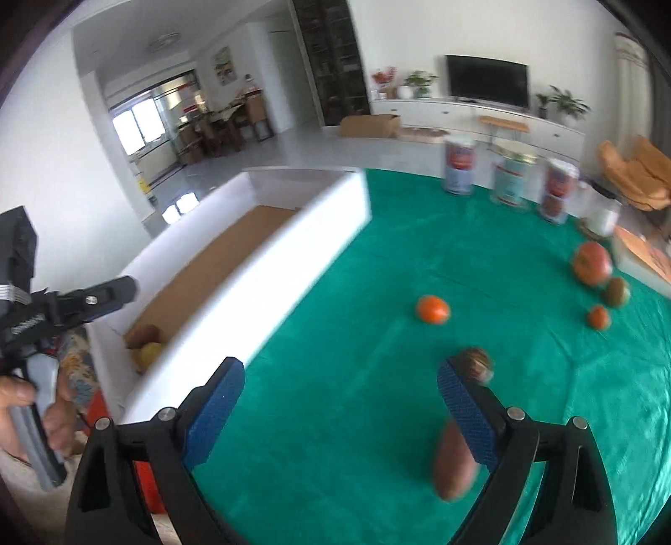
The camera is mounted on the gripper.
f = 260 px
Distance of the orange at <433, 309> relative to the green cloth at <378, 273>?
about 10.4 cm

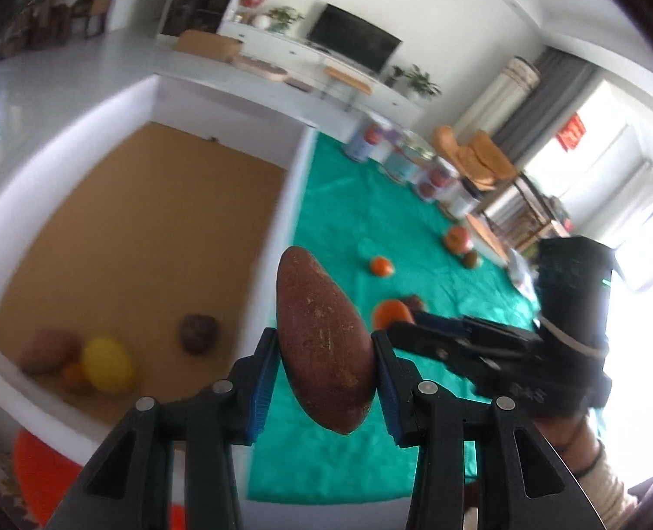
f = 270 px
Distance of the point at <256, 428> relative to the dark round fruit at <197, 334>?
about 19.0 cm

